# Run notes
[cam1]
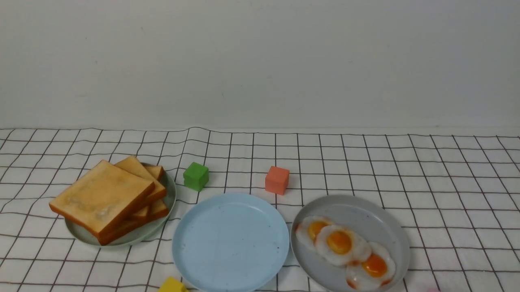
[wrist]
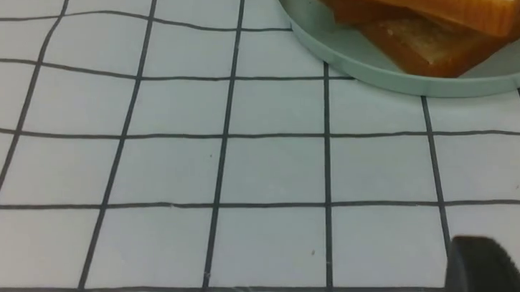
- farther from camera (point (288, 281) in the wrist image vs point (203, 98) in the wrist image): Point (203, 98) in the wrist image.
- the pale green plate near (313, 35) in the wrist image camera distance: 13.6 in.
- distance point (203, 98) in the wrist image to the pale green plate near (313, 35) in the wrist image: 2.8 in.
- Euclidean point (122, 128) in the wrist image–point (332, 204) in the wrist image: 4.2 in.
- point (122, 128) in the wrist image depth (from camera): 12.2 in.
